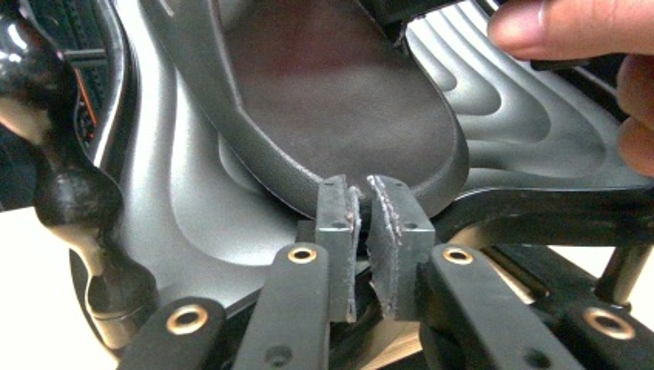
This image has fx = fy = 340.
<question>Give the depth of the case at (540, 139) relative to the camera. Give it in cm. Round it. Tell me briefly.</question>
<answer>In camera coordinates, the case at (540, 139) has a depth of 18 cm.</answer>
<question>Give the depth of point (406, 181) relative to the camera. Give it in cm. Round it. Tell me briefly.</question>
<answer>In camera coordinates, point (406, 181) has a depth of 10 cm.</answer>
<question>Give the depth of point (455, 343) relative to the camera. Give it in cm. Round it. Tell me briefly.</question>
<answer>In camera coordinates, point (455, 343) has a depth of 6 cm.</answer>
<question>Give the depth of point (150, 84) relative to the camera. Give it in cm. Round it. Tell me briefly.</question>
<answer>In camera coordinates, point (150, 84) has a depth of 16 cm.</answer>
